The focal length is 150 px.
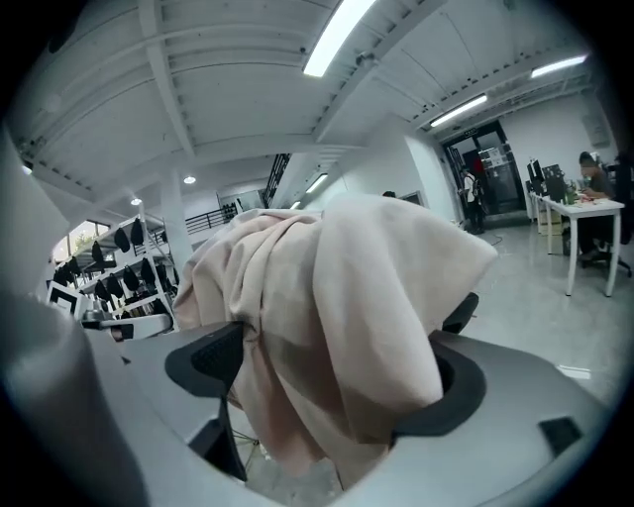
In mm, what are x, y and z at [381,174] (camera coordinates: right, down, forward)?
(1365, -1619, 2795)

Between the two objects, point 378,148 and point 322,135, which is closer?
point 322,135

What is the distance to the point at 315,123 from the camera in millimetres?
2052

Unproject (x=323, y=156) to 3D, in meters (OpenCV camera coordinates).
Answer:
(0.164, -2.300, 3.271)

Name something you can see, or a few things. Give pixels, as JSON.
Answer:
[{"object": "garment", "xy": [346, 286]}]

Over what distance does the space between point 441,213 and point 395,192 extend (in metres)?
1.03

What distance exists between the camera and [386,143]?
2.40 metres

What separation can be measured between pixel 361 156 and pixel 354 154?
0.22 metres

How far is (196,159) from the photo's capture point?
5.286 feet

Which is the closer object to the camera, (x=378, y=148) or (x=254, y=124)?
(x=254, y=124)

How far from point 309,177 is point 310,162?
37.84 inches

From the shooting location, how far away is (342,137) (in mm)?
2555

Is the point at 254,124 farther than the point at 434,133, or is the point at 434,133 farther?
the point at 434,133

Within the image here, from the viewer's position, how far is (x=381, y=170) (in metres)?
2.76

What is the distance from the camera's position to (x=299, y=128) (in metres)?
2.09

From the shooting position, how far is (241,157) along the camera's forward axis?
199.3 cm

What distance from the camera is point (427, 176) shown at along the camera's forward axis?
2.31 meters

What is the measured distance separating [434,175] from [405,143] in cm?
98.7
